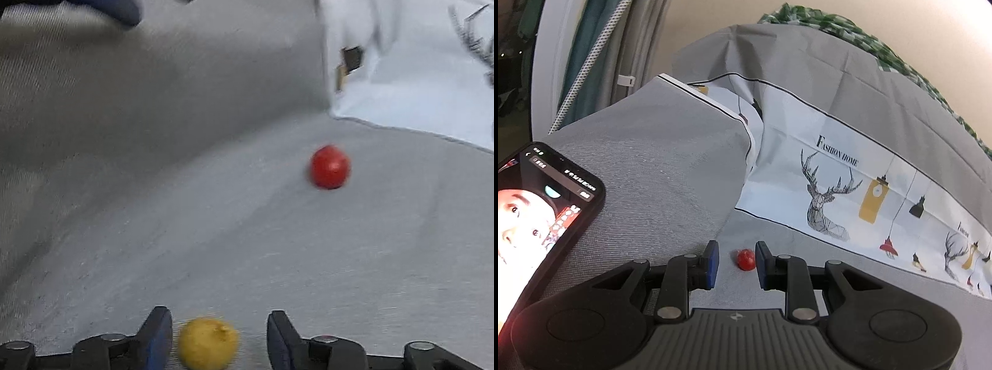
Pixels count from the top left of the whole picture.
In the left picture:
The breadth of the red fruit near column 330, row 168 is about 34 mm.
The distance from the camera to the red fruit near column 330, row 168 comes out to 314 mm.
